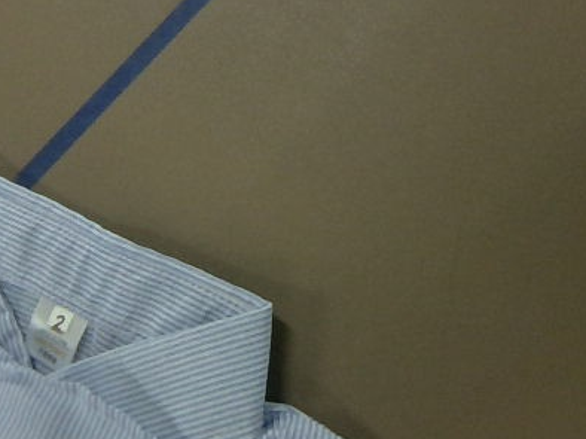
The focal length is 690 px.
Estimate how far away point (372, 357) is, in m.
0.261
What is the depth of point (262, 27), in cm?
30.1
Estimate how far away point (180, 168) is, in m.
0.292
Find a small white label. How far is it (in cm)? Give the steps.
Position in the image: (55, 331)
Edges: (40, 367), (64, 307)
Apparent size = √((64 − 40)² + (367 − 307)²) = 65 px
Physical size ≈ 2.6 cm
Depth = focal length × physical size / apparent size = 690 × 2.6 / 65 = 27.6 cm
